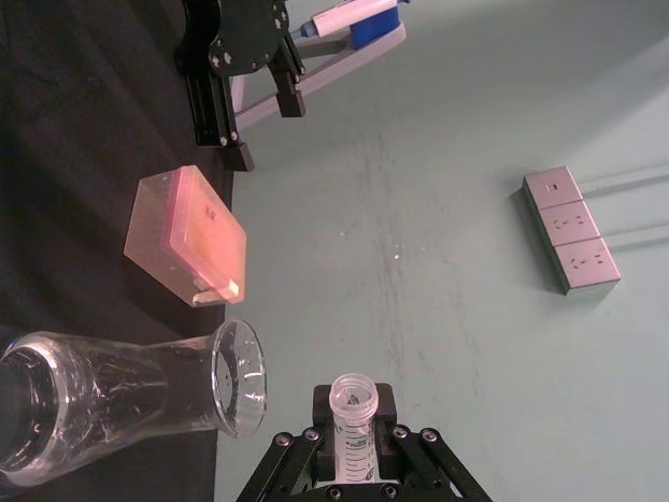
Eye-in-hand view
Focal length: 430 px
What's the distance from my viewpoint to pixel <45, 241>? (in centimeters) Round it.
That's 26 cm.

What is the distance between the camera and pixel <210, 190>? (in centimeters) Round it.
It's about 39 cm away.

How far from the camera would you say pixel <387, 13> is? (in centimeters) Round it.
Maybe 53 cm.

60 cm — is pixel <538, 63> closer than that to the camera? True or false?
False

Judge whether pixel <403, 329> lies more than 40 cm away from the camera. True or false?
True

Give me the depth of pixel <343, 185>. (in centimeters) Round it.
The depth is 98 cm.

